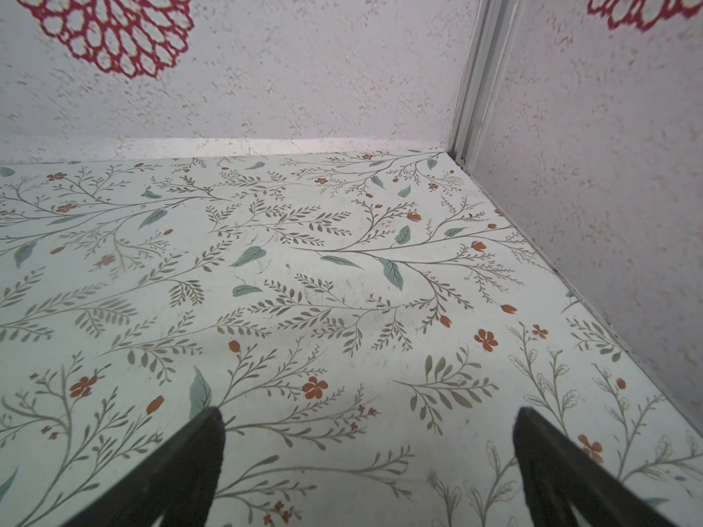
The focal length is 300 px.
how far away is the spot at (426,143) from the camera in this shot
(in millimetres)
491
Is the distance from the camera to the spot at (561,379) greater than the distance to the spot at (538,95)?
No
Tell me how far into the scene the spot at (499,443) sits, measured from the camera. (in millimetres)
168
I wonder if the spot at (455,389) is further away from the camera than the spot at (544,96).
No
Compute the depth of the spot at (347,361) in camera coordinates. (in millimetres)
203
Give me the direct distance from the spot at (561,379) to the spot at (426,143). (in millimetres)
397
